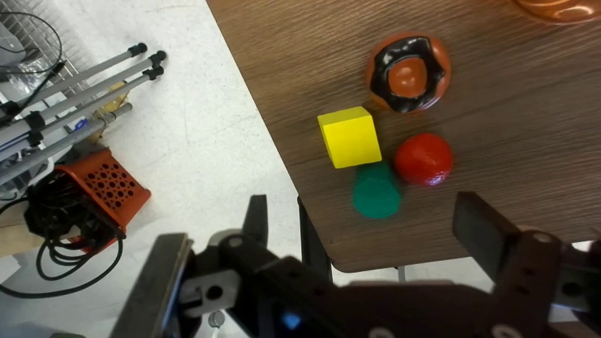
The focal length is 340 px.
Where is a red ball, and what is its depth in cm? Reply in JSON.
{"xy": [424, 155], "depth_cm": 25.7}
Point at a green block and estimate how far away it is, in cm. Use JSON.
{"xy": [376, 194], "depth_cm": 27.5}
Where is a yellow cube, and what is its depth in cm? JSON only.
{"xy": [347, 127], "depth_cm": 26.7}
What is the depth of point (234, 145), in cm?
115.1
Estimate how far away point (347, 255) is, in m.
0.37
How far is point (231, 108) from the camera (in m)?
1.09
